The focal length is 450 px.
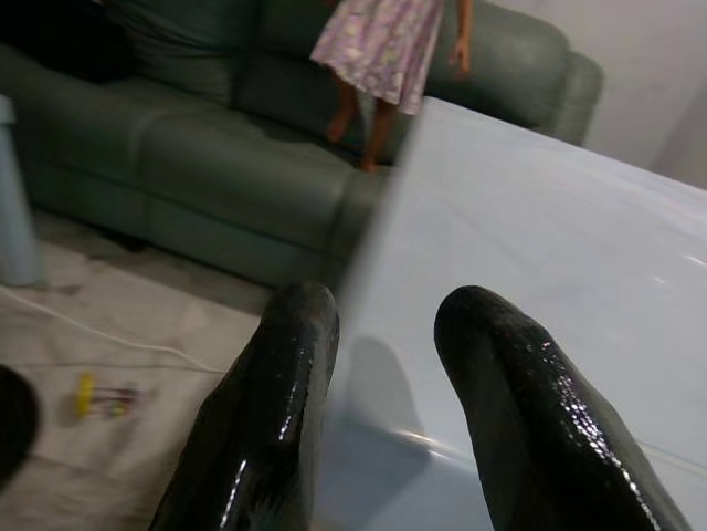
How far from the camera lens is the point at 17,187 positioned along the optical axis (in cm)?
98.9

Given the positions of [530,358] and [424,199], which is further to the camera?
[424,199]

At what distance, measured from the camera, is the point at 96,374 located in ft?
3.126

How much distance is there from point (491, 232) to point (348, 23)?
44.01 inches

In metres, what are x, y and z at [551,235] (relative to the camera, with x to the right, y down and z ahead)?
(0.148, -0.024, 0.337)

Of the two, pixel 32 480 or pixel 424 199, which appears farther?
pixel 32 480

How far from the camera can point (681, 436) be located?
0.559 ft

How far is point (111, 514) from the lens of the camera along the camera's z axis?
31.60 inches

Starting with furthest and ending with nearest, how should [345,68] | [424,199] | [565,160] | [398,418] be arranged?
[345,68] → [565,160] → [424,199] → [398,418]

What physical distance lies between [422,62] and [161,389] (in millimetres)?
1103

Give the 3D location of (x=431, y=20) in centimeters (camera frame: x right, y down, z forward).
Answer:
(21.1, -68.9, 124.4)

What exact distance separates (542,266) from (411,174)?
13.4 centimetres

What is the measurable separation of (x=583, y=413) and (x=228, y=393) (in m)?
0.049

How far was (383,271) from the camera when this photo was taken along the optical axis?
20.9cm

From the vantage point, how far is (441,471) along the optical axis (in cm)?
12.5

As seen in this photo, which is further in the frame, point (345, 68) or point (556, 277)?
point (345, 68)

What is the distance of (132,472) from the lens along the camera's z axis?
846 mm

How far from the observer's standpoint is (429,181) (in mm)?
359

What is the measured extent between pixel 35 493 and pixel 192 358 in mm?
368

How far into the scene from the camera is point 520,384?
66 millimetres

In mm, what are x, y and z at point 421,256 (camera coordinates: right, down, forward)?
(34, -5, 237)

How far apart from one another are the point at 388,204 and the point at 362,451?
7.46 inches

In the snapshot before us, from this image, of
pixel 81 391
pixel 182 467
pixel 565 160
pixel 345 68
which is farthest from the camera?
pixel 345 68
